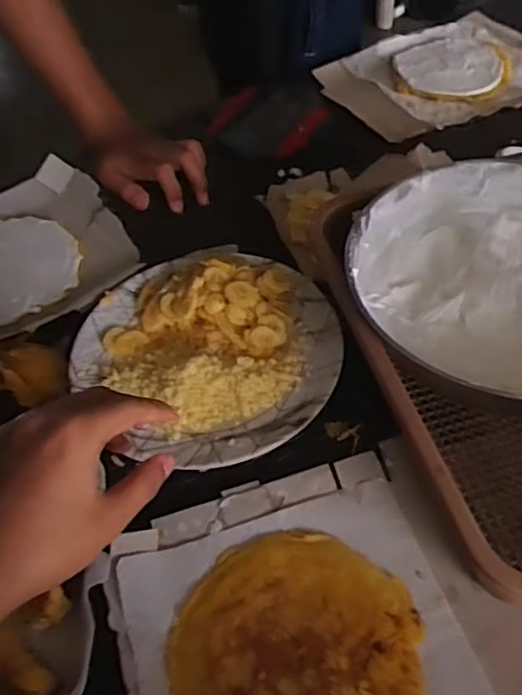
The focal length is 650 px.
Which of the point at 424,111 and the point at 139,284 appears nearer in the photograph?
the point at 139,284

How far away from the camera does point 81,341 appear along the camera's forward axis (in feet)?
1.76

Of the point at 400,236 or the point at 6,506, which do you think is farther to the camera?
the point at 400,236

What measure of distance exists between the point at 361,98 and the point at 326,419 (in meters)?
0.44

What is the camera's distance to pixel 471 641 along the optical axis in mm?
389

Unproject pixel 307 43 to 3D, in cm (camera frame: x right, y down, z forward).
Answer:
(5.9, -38.2, 81.4)

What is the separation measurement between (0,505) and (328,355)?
286 millimetres

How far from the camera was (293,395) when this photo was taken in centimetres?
50.0

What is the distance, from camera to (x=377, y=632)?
39.6 cm

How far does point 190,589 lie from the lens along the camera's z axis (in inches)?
16.72

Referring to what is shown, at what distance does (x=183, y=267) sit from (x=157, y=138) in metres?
0.20

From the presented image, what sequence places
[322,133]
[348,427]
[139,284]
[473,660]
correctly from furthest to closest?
[322,133] > [139,284] > [348,427] > [473,660]

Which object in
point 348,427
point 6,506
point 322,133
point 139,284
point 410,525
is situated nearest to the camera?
point 6,506

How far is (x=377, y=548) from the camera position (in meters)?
0.44

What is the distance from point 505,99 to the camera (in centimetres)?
73.9

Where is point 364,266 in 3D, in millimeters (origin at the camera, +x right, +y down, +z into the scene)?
(81, -63, 505)

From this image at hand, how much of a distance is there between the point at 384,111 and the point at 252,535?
517 millimetres

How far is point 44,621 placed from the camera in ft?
1.31

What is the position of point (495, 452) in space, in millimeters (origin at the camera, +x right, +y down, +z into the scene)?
(173, 77, 470)

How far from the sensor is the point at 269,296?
550 mm

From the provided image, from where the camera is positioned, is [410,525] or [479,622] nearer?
[479,622]

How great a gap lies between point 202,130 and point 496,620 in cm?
59.2

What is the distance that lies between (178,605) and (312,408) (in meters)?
0.17
